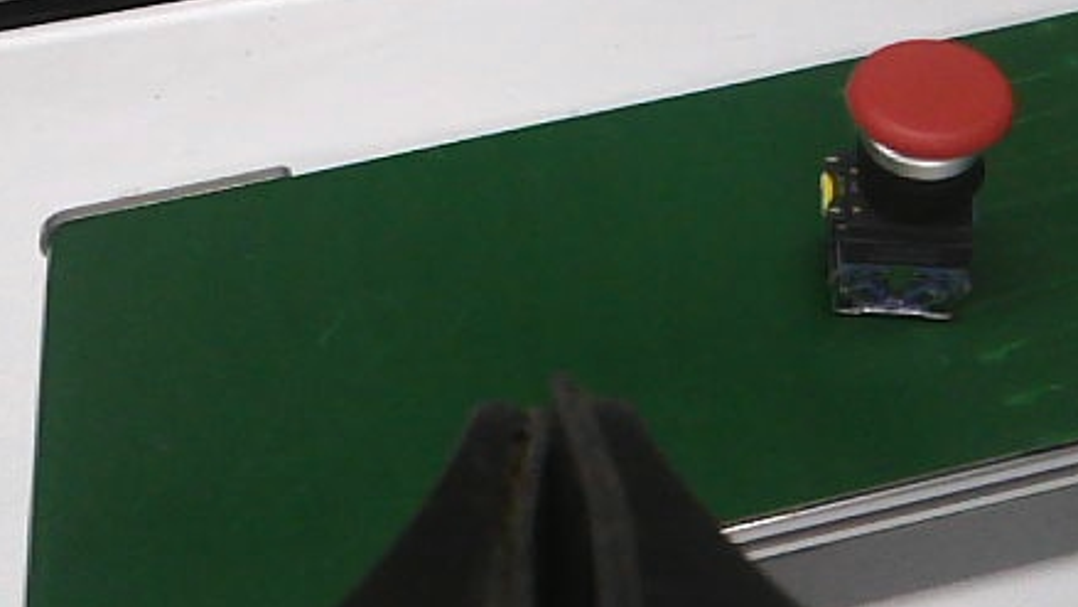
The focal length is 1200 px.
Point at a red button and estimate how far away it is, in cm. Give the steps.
Position in the image: (931, 106)
Endpoints: (848, 103), (1015, 103)
Size in the image = 1015 - 848 = 167 px
Real size ≈ 3.8 cm
Distance from the camera = focal length × real size / size in the image = 1200 × 3.8 / 167 = 27.3 cm
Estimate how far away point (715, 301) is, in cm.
34.4
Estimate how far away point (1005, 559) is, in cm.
35.6
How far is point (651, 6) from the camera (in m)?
0.526
